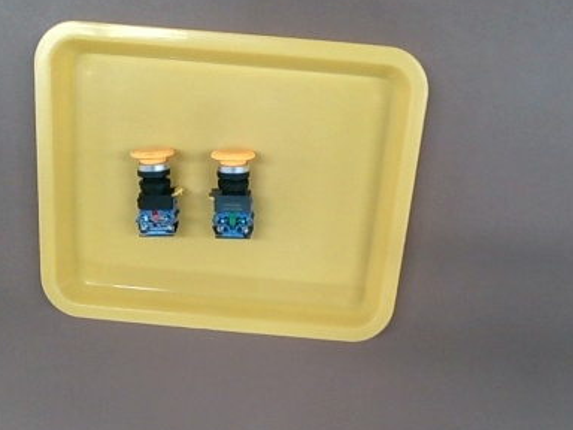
What's the camera's distance to point (426, 63)? I need it in millimetres. 523
what is distance of point (202, 287) to the camera
I need it in millimetres. 564
Quick check: how far is point (426, 63) from point (178, 196)? I need it in millimetres. 250
How far is point (281, 5) from me, looking through this camera? I need it in millimetres. 513
What depth does the camera see point (178, 196) at? I need it in millimetres. 541
distance point (281, 5) and point (55, 167)
I need it in millimetres. 244
Tell me the distance between the camera and point (52, 291). I need it in millimetres. 535
i need the depth for point (55, 167)
I need it in millimetres. 516
